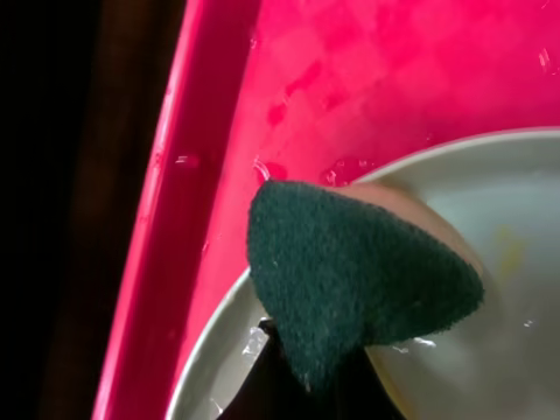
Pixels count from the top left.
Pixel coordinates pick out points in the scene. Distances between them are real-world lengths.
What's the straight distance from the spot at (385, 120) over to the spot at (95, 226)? 0.089 metres
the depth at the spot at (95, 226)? 0.115 metres
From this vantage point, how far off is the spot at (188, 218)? 0.107 metres
